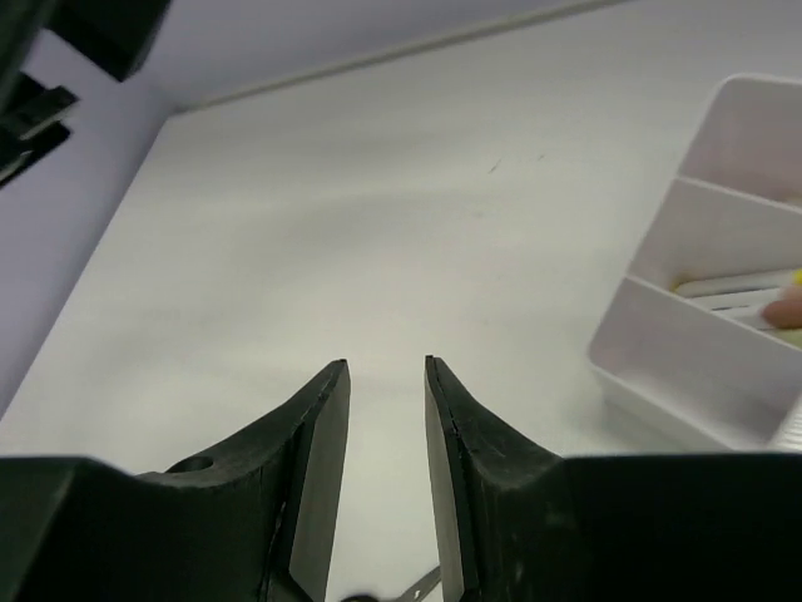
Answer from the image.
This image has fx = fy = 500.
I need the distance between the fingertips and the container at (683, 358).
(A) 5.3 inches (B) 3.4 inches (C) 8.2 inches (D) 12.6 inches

C

